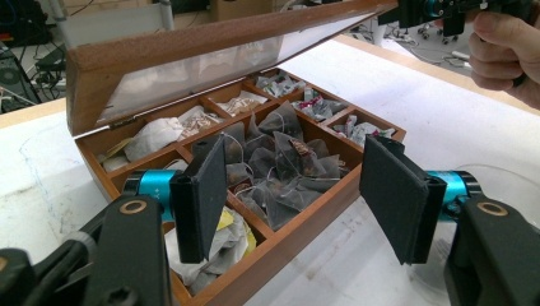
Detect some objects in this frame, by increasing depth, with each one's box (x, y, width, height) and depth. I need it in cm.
- white tea bag: [166, 207, 82, 80]; 18.3 cm
- white tea bag: [164, 159, 24, 12]; 23.0 cm
- white tea bag: [102, 156, 27, 16]; 24.5 cm
- white tea bag: [124, 117, 58, 45]; 25.6 cm
- pyramid tea bag: [259, 102, 44, 38]; 28.9 cm
- black computer tower: [0, 42, 41, 71]; 129.4 cm

